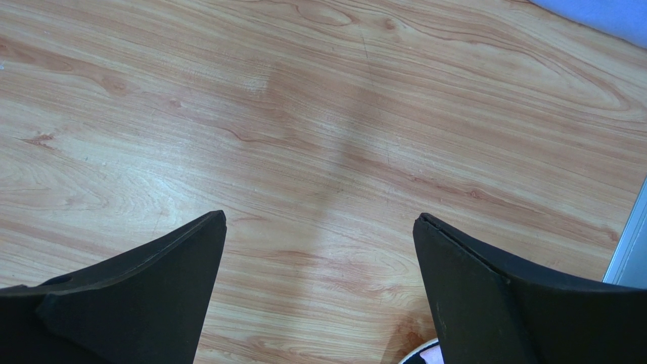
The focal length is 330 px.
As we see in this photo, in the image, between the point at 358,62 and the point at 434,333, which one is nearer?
the point at 358,62

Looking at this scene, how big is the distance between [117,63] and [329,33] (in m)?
0.17

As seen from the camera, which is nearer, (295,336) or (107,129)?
(107,129)

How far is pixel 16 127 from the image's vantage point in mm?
257

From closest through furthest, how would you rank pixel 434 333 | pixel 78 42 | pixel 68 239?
pixel 78 42 < pixel 68 239 < pixel 434 333

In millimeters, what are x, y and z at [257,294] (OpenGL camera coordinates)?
(-55, -101, -288)

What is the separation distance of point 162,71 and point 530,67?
0.30 meters

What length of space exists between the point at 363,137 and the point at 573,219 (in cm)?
20.8

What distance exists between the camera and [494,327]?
80mm

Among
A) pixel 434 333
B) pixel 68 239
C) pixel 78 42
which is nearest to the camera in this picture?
pixel 78 42

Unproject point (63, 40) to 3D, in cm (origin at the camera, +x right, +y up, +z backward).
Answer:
(-19.8, 10.9, -25.0)

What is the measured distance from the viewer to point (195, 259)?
117 millimetres

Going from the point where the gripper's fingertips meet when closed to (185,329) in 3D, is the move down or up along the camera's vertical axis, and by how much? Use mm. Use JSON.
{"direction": "down", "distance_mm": 32}

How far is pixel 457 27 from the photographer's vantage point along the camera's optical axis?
264 mm

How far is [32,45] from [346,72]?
0.804 feet

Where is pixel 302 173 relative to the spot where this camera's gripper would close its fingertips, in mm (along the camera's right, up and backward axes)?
(-13, 23, -125)

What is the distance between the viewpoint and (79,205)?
26.9 cm

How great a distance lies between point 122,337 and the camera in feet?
0.24

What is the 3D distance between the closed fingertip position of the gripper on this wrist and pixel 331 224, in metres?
0.14

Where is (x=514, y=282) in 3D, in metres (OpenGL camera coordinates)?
(0.043, -0.023, -0.072)

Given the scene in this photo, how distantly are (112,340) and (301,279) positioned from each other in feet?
0.74

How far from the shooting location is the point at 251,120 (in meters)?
0.27

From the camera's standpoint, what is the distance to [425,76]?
269 mm

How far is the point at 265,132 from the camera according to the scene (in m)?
0.27

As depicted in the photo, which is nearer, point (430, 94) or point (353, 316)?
point (430, 94)

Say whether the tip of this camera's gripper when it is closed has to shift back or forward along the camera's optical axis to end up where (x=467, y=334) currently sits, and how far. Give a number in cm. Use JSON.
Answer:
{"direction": "back", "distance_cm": 5.5}

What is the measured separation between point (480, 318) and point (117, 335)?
0.294ft
